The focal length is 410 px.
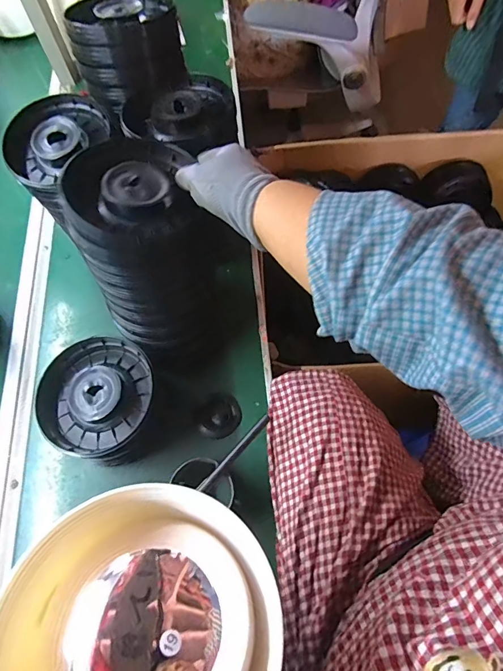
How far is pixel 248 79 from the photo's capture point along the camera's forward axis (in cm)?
118.5

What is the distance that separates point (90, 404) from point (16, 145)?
0.34 m

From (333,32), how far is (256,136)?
0.64 metres

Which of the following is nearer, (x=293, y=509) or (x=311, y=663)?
(x=311, y=663)

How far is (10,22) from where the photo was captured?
2.830ft

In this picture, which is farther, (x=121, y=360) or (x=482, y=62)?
(x=482, y=62)

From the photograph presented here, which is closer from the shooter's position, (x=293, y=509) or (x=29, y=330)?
(x=293, y=509)

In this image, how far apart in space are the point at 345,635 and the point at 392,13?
2.15 meters

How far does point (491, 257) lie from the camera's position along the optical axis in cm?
23.8

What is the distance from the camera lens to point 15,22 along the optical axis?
86.2 centimetres

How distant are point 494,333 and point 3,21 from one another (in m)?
1.12

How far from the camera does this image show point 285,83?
1.20m

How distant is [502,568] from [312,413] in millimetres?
273

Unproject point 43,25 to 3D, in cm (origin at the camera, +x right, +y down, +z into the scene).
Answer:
(-36.1, -54.0, 71.9)

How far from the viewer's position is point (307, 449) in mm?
481

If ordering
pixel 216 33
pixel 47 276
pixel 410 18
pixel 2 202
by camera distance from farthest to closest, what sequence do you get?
pixel 410 18, pixel 216 33, pixel 2 202, pixel 47 276

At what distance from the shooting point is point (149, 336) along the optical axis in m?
0.53

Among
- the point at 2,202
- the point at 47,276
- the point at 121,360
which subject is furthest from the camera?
the point at 2,202

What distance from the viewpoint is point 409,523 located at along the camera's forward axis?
17.27 inches

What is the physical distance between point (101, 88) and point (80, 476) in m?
0.52

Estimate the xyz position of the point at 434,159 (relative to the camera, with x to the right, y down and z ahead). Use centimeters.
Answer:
(39.4, -37.9, 89.0)

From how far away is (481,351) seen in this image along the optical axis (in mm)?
220

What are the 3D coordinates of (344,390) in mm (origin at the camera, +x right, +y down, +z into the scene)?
(120, 70, 531)
